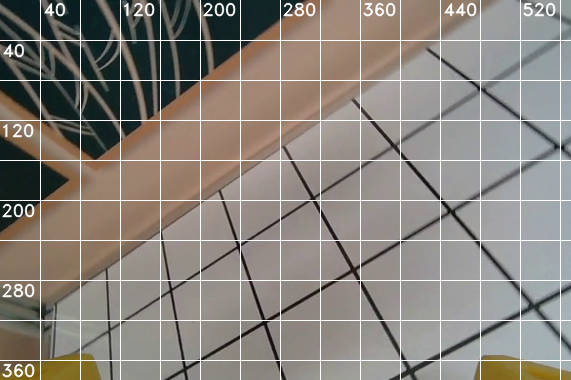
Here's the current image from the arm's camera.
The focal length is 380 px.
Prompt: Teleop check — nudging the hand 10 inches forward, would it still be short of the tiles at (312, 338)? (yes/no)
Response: no

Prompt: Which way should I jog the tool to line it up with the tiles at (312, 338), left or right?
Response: right

